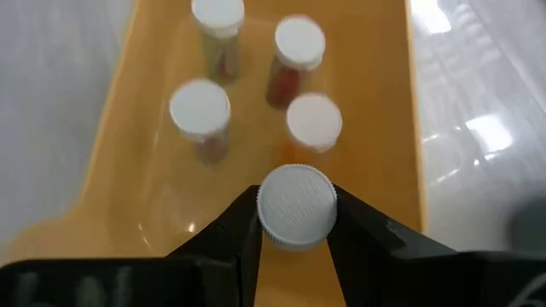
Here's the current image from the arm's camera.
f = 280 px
Not the pixel distance, the real one: how far is the spot at (321, 14) from the spot at (243, 237)?
(A) 46 mm
(B) 177 mm
(C) 90 mm
B
Work out how far the spot at (495, 82) is from the camera's viewpoint.
(A) 150 mm
(B) 227 mm
B
I'm checking: the spot at (468, 20) further than 130 mm from the camera?
(A) Yes
(B) No
A
Based on this photo, what's the distance between the spot at (495, 82) and the spot at (260, 292)?
(A) 115 mm
(B) 168 mm
(C) 358 mm
(D) 245 mm
D
